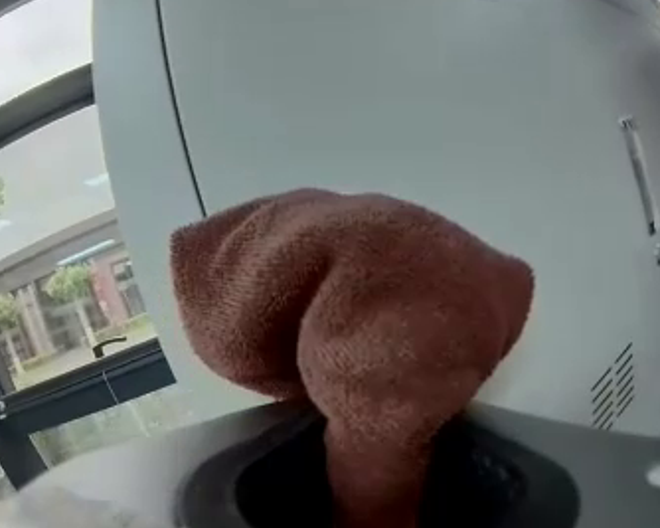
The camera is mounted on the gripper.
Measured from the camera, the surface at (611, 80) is 171 millimeters away.
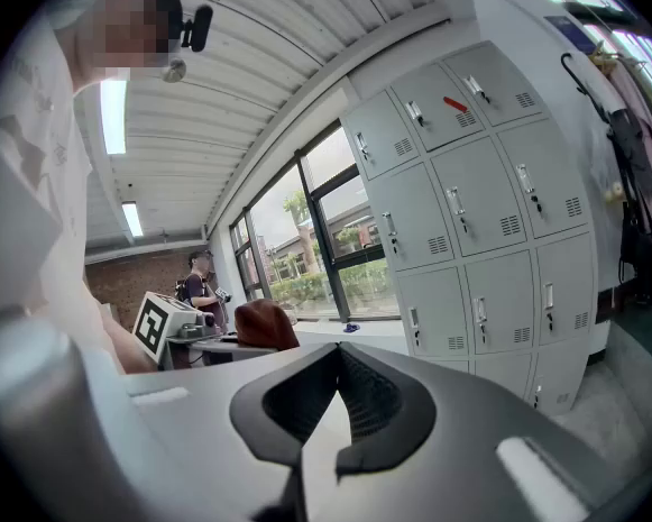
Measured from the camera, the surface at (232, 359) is 154 millimeters away.
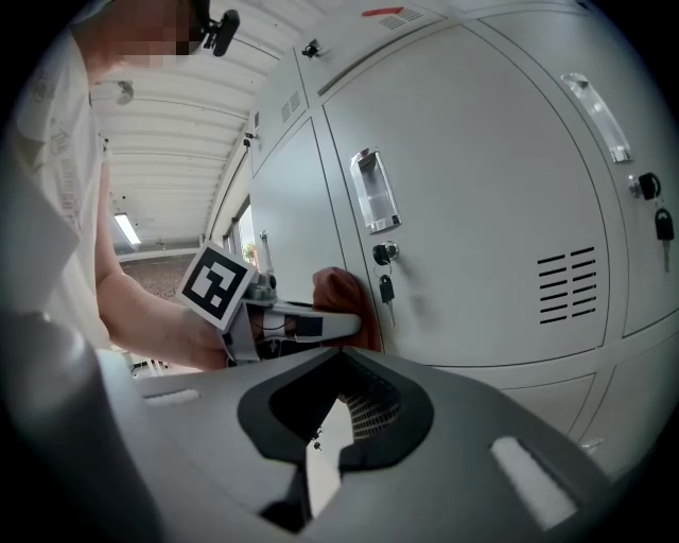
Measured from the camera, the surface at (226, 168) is 1768 millimeters away.
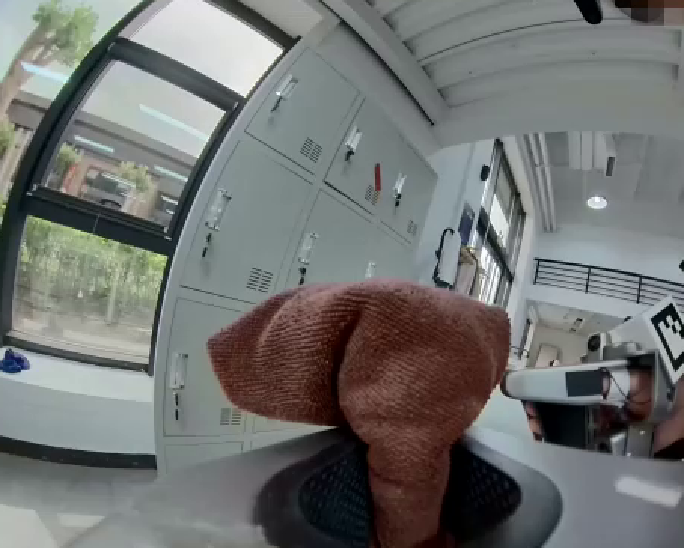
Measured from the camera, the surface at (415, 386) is 60 millimeters away.
